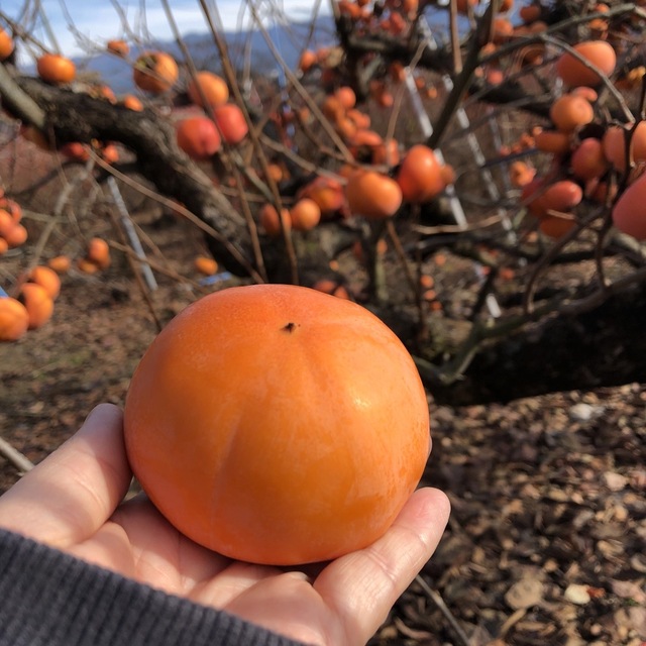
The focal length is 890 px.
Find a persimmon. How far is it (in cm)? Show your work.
Position in the image: (279, 424)
Edge pixels: (127, 400), (427, 451)
Apparent size = √((427 - 127)² + (451 - 400)²) = 304 px
Real size ≈ 9.3 cm
Distance = focal length × real size / apparent size = 890 × 9.3 / 304 = 27.2 cm
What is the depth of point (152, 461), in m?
0.278
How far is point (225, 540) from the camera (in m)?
0.279
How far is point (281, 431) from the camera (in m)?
0.265
